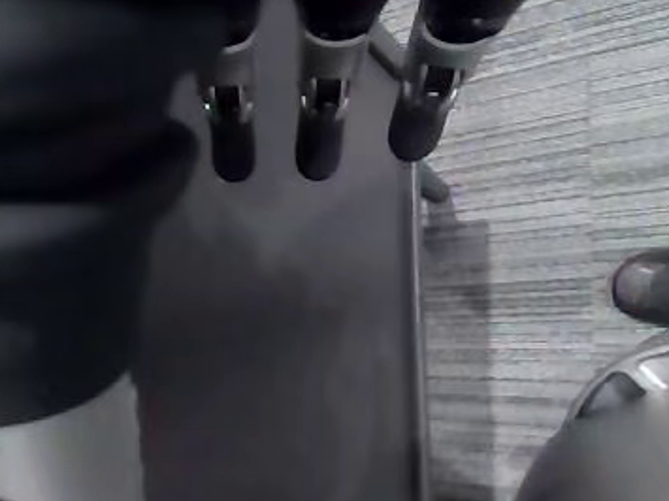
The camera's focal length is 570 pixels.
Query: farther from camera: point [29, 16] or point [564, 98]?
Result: Point [564, 98]
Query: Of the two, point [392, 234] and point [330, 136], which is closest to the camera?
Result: Point [330, 136]
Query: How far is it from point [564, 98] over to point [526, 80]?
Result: Approx. 4.3 cm
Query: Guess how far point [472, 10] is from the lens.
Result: Approx. 10.4 cm
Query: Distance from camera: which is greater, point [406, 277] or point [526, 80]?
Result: Point [526, 80]
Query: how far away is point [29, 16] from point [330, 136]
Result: Approx. 13.0 cm
